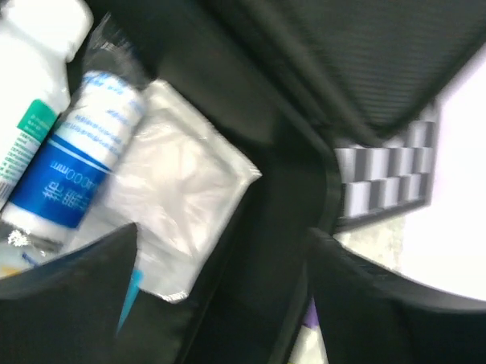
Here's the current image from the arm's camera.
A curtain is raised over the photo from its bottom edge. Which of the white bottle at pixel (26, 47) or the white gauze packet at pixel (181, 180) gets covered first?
The white gauze packet.
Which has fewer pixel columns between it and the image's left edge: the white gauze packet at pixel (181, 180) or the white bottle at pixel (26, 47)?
The white bottle.
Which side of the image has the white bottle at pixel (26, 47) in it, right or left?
Left.
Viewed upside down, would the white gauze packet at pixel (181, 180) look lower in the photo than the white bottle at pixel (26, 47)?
No.
